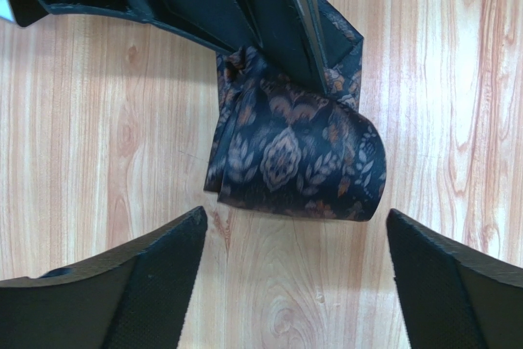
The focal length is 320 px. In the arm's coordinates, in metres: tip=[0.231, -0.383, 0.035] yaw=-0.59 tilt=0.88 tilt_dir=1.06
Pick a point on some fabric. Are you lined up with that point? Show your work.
Fabric: pixel (298, 156)
Where the gripper would land if lowered straight down: (295, 217)
Gap right in the image ≈ 0.003 m
Gap up in the image ≈ 0.027 m
Image right, in the arm's axes = (cos(yaw), sin(yaw)) = (cos(-0.59), sin(-0.59)) = (0.831, -0.556)
Image up, in the arm's axes = (-sin(yaw), cos(yaw)) = (0.556, 0.831)
Move = gap right × image right + gap up × image up = 0.003 × (0.831, -0.556) + 0.027 × (0.556, 0.831) = (0.018, 0.021) m
Goal = tip + move = (0.231, -0.383) + (0.018, 0.021) = (0.249, -0.362) m
Distance to move = √(0.018² + 0.021²) = 0.028 m
Lined up (within 0.02 m)? 0.028 ≥ 0.02, so no
